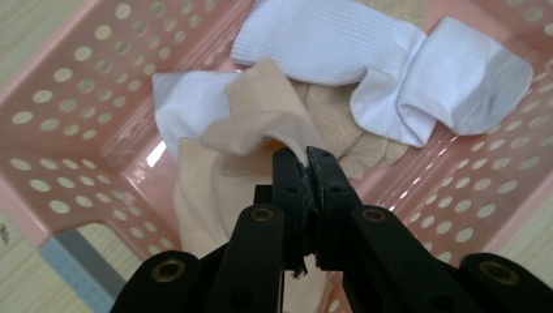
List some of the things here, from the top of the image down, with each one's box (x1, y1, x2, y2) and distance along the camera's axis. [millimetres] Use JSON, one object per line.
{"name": "pink plastic basket", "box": [0, 0, 553, 265], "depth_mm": 189}
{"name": "white sock", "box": [231, 0, 425, 86], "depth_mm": 191}
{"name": "white sock", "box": [351, 17, 532, 146], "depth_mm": 191}
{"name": "white sock", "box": [153, 70, 240, 160], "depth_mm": 193}

